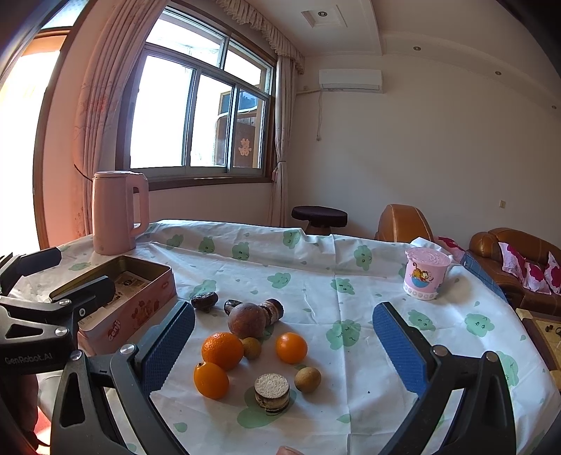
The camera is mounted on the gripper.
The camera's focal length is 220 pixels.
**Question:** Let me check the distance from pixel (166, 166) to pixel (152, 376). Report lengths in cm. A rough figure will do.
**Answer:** 159

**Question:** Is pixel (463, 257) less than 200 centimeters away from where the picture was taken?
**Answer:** yep

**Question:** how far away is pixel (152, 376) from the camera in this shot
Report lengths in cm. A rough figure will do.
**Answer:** 6

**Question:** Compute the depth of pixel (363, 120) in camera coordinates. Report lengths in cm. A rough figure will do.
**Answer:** 215

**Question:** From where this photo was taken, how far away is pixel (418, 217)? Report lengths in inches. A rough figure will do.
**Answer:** 50

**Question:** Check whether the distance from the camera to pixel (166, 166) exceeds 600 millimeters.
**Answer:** yep

